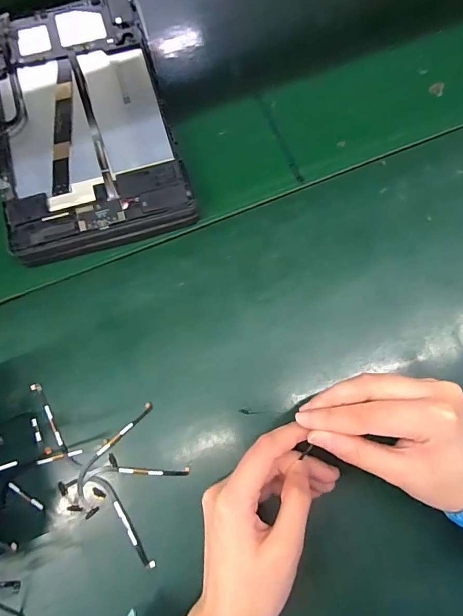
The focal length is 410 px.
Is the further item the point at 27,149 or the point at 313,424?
the point at 27,149

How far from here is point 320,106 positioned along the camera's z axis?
1.314 ft

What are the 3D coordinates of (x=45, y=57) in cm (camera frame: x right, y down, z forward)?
(-17.0, -23.0, 39.0)

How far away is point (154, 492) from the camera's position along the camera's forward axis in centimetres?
30.0

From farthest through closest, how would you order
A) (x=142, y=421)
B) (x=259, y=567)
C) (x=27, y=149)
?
(x=27, y=149) → (x=142, y=421) → (x=259, y=567)

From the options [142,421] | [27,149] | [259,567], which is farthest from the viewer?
[27,149]

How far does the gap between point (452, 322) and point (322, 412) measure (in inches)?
6.19

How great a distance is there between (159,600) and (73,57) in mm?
453

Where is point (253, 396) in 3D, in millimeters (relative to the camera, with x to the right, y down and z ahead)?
(18, 70, 325)

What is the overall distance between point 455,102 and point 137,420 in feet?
1.341

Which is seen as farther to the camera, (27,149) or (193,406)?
(27,149)

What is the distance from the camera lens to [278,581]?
233 millimetres

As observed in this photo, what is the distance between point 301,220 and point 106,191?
6.42 inches

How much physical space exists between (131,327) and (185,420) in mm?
85

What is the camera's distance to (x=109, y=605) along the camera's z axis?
0.932 feet

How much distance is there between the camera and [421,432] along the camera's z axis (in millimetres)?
225

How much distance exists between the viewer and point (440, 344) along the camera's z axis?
0.324 meters

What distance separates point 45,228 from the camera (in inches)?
13.31

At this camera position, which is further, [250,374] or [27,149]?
[27,149]

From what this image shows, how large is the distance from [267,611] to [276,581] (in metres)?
0.018

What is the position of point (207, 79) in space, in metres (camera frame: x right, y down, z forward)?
(-0.023, -0.222, 0.407)

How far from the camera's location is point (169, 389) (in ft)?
1.054

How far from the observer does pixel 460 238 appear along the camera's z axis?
35.0 centimetres
